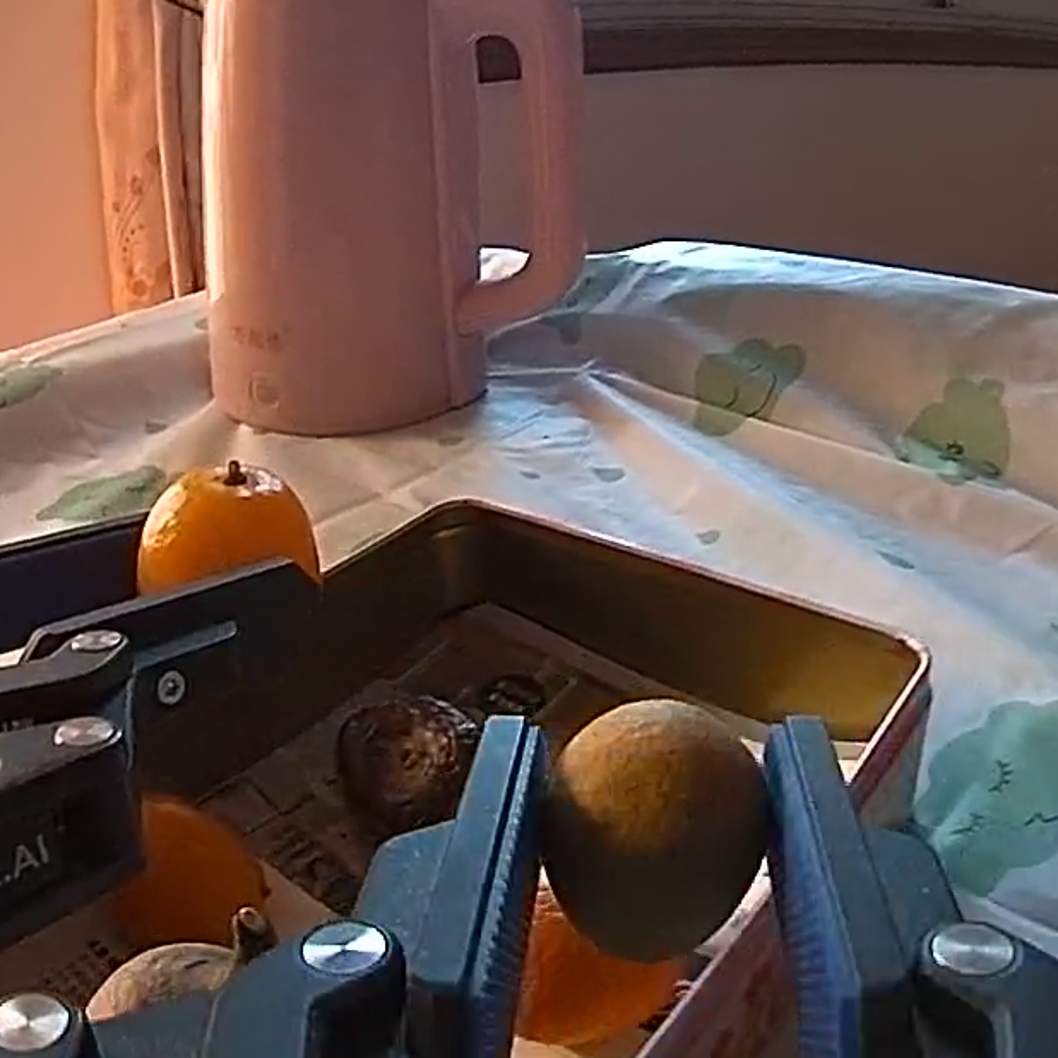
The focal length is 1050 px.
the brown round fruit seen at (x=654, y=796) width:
27mm
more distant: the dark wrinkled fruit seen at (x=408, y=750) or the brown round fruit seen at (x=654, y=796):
The dark wrinkled fruit
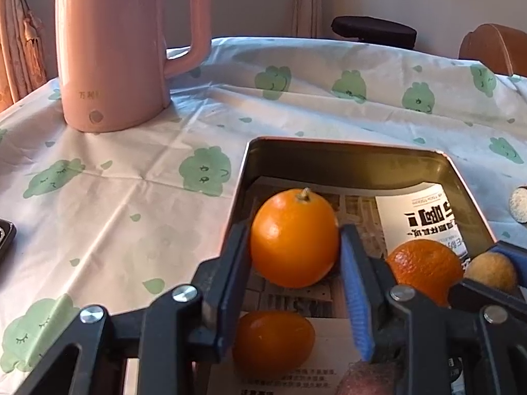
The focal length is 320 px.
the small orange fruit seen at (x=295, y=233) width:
32mm
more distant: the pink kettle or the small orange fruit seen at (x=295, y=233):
The pink kettle
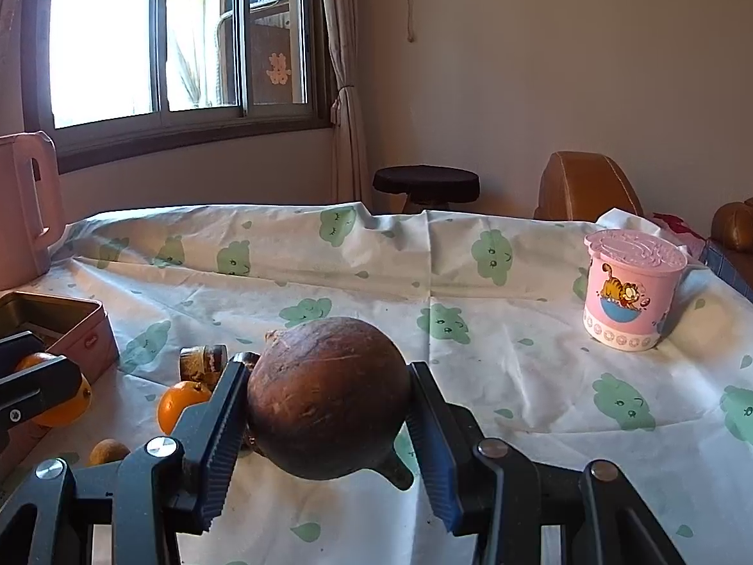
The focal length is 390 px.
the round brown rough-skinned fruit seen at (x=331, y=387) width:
42mm
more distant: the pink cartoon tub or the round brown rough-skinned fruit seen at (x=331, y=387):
The pink cartoon tub
